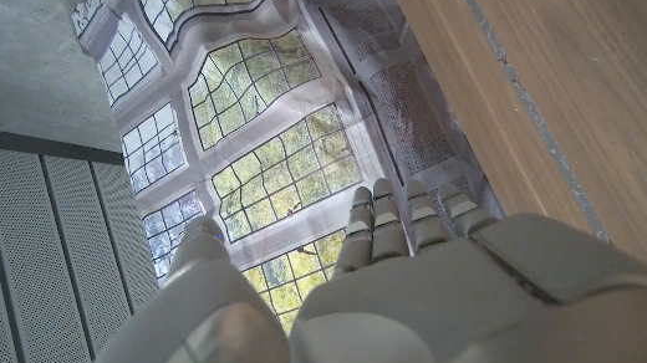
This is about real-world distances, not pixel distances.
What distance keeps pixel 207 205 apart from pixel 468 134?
604 millimetres

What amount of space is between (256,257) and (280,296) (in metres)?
0.09

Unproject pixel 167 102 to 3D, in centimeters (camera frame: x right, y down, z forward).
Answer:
(-40.8, -18.9, 76.9)

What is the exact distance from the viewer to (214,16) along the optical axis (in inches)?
26.71

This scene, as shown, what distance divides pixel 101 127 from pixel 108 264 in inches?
24.16

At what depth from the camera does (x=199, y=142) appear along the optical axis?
2.318 ft

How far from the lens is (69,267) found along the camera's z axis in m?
1.25

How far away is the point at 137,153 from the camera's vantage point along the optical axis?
800 millimetres

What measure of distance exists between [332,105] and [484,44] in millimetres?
299

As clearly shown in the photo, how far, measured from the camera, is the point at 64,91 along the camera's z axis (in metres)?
1.20

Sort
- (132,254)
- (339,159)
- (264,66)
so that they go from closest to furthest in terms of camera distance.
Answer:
(339,159), (264,66), (132,254)

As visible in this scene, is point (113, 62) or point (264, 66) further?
point (113, 62)

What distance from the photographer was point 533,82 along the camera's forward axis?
264 mm

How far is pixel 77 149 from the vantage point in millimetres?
1481

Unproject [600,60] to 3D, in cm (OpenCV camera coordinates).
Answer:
(19.1, -7.7, 18.1)

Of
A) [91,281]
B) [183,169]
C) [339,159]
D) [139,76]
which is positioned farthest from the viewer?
[91,281]

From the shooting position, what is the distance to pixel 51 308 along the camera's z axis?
1146 millimetres

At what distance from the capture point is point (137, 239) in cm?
155.1

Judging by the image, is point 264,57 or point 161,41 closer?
point 264,57

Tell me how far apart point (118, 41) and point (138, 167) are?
350mm

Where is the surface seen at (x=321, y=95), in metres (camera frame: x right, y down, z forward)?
(-0.002, -0.162, 0.575)

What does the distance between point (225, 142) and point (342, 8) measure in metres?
0.39

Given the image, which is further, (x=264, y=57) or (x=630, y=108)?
(x=264, y=57)
